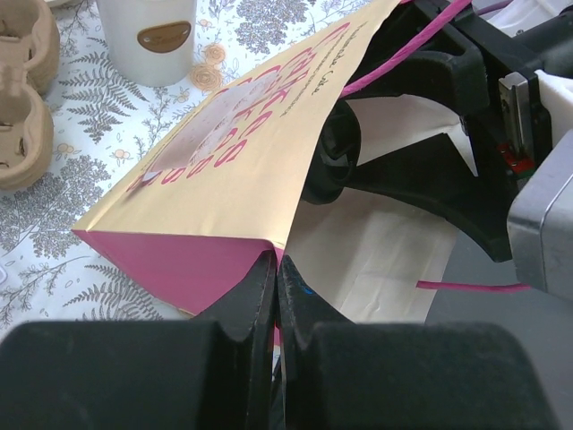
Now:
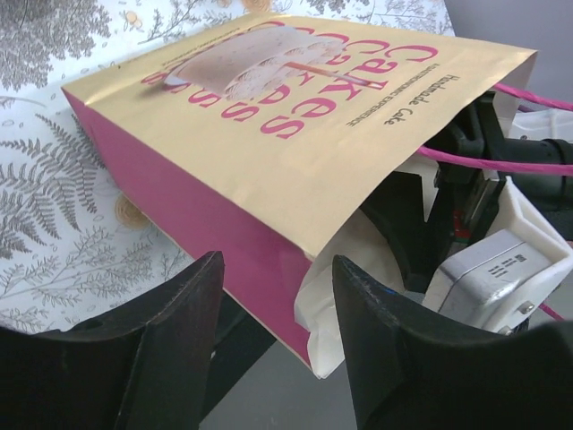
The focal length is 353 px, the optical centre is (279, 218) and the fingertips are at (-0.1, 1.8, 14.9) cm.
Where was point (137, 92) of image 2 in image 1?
[123, 199]
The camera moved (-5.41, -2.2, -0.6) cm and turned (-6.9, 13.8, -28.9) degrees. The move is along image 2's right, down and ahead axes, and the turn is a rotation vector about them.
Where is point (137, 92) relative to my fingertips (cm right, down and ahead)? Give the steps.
In image 1: (123, 199)
Lens distortion: small
Corrected for the turn = (123, 199) rotated by (6.9, -13.8, 28.9) degrees = (51, 41)
Shift in x = 51 - 137 = -86 px
Pixels from centre = 51 - 279 = -228 px
Depth = (focal length * move right - pixels from centre * move ahead) / shift = (353 * (-5.41) - (-228) * (-0.6)) / (-86) = (-1909.73 - 136.8) / (-86) = -2046.53 / (-86) = 23.8 cm
Right of the camera: about -9.7 cm
Down from the camera: about -8.6 cm
Offset = (right, down, depth) - fingertips = (-9.7, -8.6, 23.8) - (-0.1, 1.8, 14.9) = (-9.6, -10.4, 8.9) cm
If I closed now, would that point be between the fingertips? no
